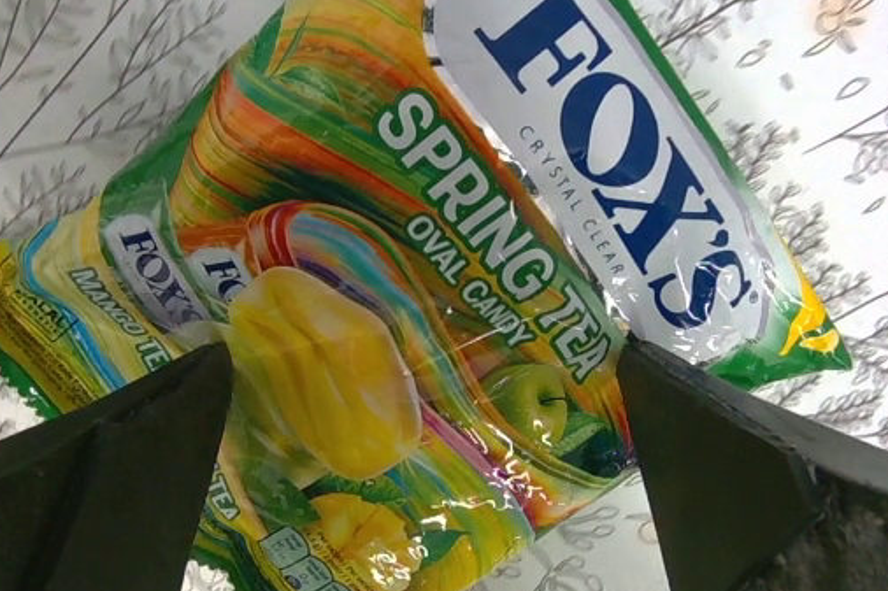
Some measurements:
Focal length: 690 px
### Current distance from fingertips to the green packet located at x=451, y=178? Answer in centimeters. Just the number.
4.2

